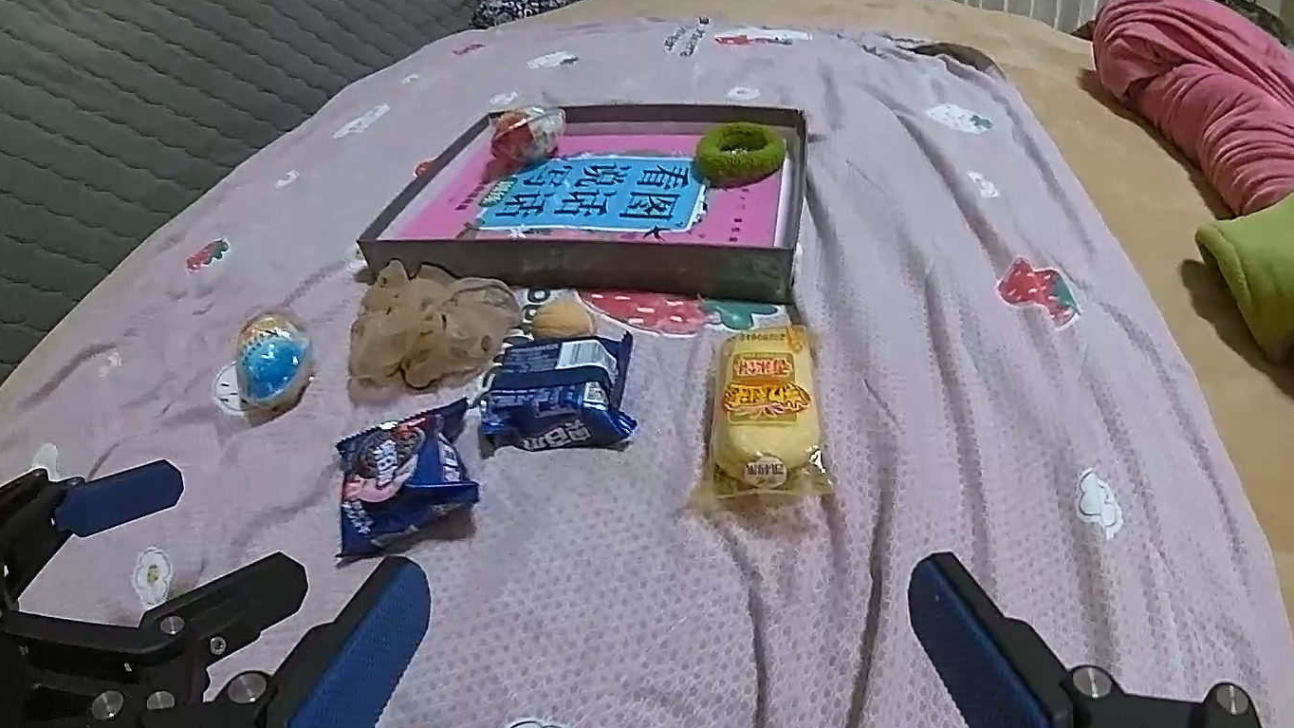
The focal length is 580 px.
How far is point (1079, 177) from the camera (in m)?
0.443
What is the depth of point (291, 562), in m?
0.136
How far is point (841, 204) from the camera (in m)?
0.388
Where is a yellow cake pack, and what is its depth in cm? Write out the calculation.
Position in the image: (763, 413)
Edge pixels: (712, 413), (816, 408)
Size in pixels = √((816 - 712)² + (413 - 408)²) = 104 px
Real size ≈ 4.2 cm
Distance from the camera = focal length · real size / size in pixels = 580 · 4.2 / 104 = 23.4 cm
